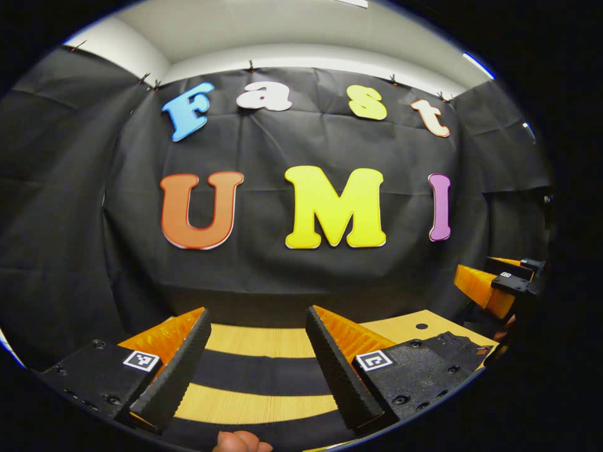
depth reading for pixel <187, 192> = 57.9 cm.
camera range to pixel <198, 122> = 64.2 cm.
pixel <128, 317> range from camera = 47.7 cm.
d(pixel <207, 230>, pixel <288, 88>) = 75.7 cm.
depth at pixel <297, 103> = 67.1 cm.
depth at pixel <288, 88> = 68.6 cm.
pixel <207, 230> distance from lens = 56.7 cm.
